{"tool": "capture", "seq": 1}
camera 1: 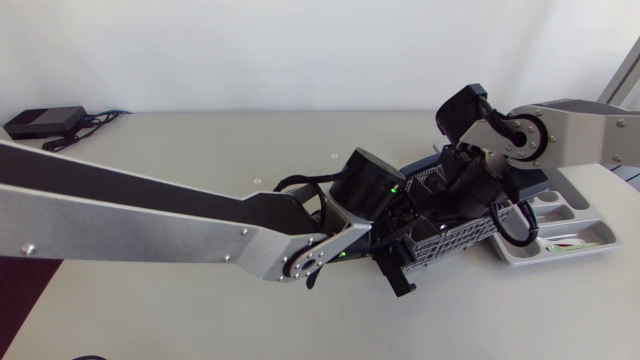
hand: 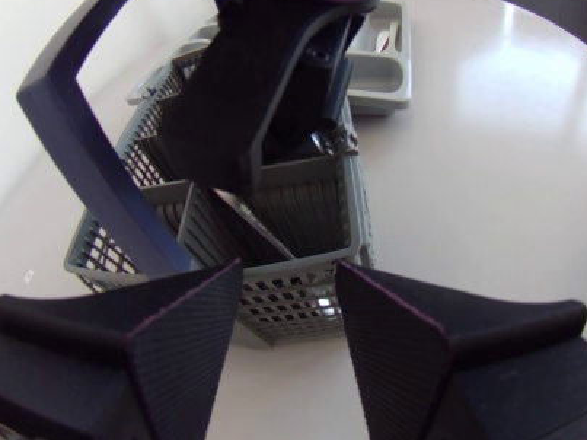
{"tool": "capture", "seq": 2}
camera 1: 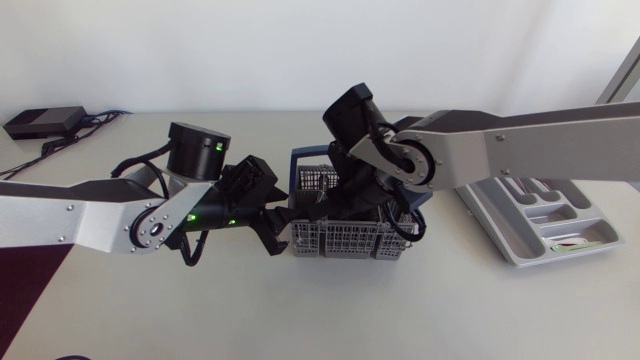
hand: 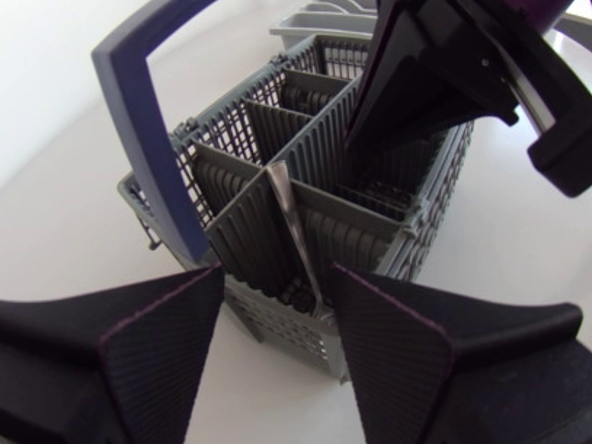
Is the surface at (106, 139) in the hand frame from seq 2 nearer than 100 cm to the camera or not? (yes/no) yes
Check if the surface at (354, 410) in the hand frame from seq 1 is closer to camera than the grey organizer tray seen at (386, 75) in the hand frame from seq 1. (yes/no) yes
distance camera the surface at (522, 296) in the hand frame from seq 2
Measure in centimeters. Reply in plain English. Close to 20.9 cm.
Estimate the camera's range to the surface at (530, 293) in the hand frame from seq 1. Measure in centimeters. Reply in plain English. Around 18.7 cm.
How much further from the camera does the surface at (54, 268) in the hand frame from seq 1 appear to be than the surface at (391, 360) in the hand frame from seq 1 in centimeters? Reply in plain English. The surface at (54, 268) in the hand frame from seq 1 is 24.5 cm farther back.
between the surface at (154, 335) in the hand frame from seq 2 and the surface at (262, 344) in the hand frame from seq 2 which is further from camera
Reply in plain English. My answer is the surface at (262, 344) in the hand frame from seq 2.
